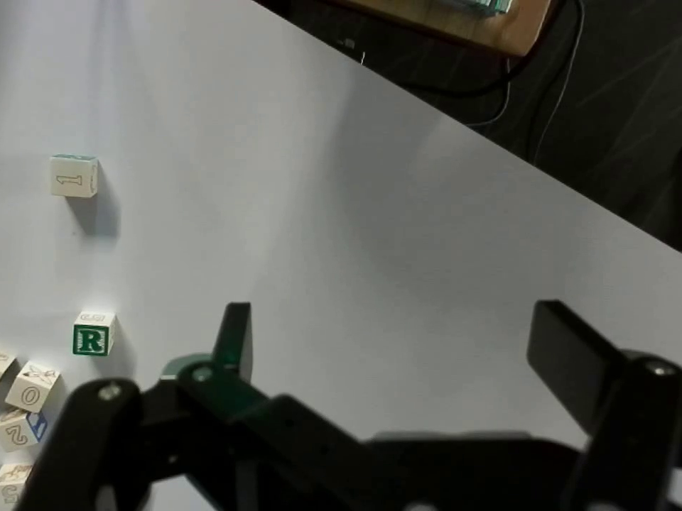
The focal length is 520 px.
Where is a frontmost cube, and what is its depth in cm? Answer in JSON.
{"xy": [94, 323], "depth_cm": 46.2}
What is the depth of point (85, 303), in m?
0.49
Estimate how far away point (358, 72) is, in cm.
45.5
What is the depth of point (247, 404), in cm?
10.1
